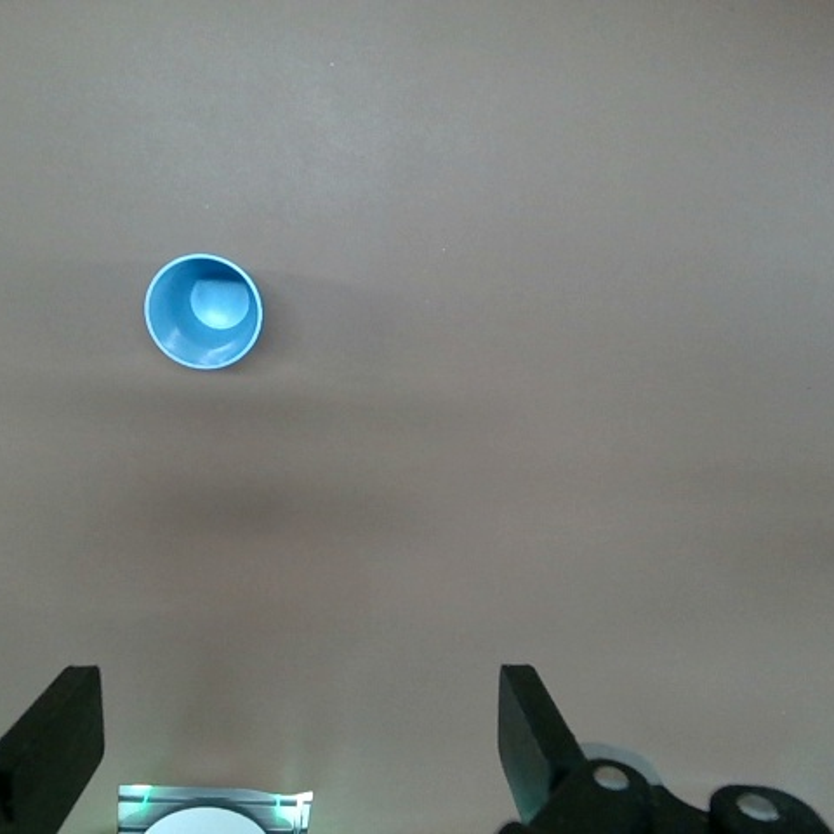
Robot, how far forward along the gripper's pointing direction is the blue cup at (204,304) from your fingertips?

~40.8cm.

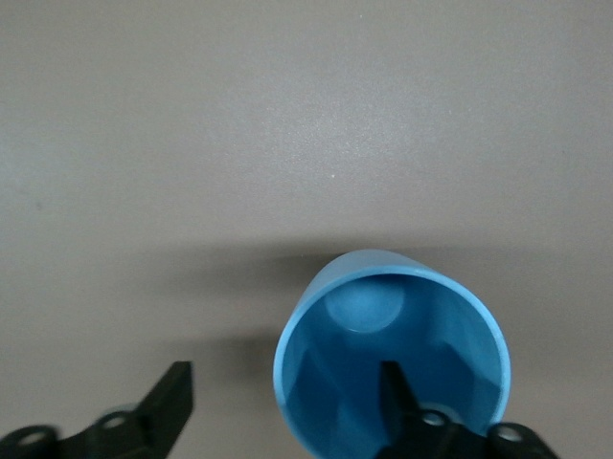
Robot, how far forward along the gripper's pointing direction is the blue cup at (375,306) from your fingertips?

~6.5cm.

